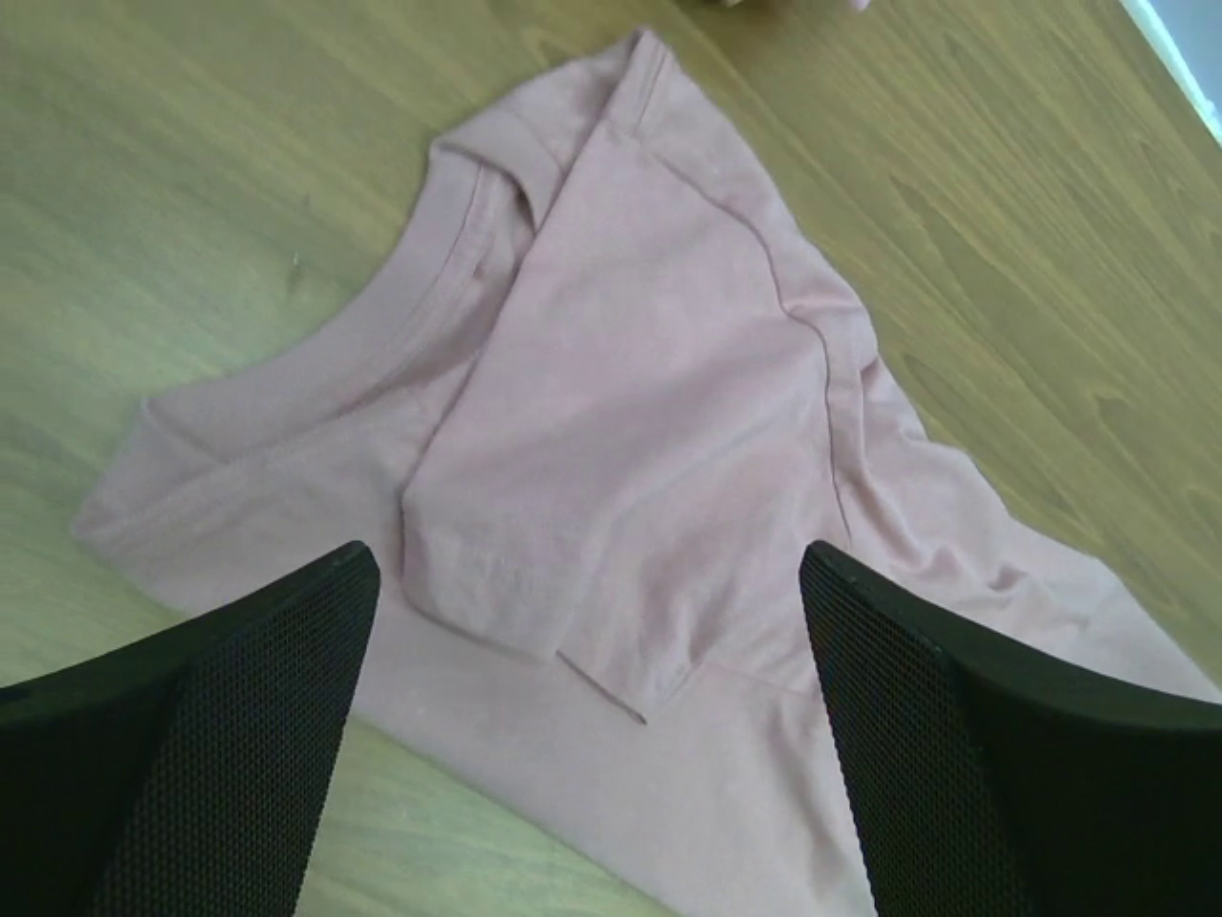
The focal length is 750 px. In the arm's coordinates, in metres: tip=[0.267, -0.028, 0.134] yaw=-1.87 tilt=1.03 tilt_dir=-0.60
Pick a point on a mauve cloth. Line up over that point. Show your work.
Mauve cloth: pixel (592, 411)
Spot straight below the gripper: (448, 550)
Gap right in the picture ≈ 0.052 m
Gap up in the picture ≈ 0.049 m
Picture right, in the arm's axes = (cos(yaw), sin(yaw)) = (cos(-1.87), sin(-1.87)) = (-0.295, -0.956)
Picture up, in the arm's axes = (-sin(yaw), cos(yaw)) = (0.956, -0.295)
Move = gap right · picture right + gap up · picture up = 0.052 · (-0.295, -0.956) + 0.049 · (0.956, -0.295) = (0.032, -0.064) m
Target = tip + move = (0.267, -0.028) + (0.032, -0.064) = (0.299, -0.092) m
Distance to move = √(0.032² + (-0.064)²) = 0.072 m
Lined up before the move (within 0.02 m)? 0.072 ≥ 0.02, so no
